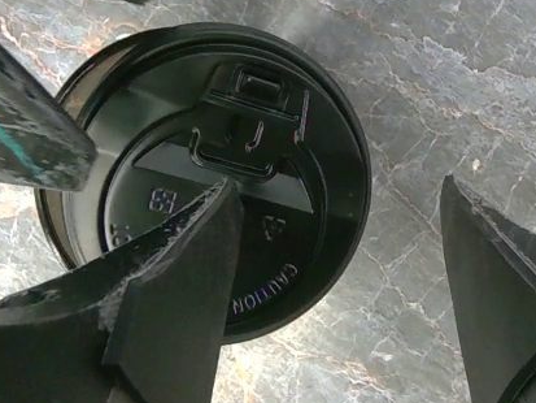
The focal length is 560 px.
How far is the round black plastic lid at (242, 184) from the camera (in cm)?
15.7
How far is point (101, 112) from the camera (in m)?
0.151
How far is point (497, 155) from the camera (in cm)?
24.9
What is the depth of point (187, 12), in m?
0.253
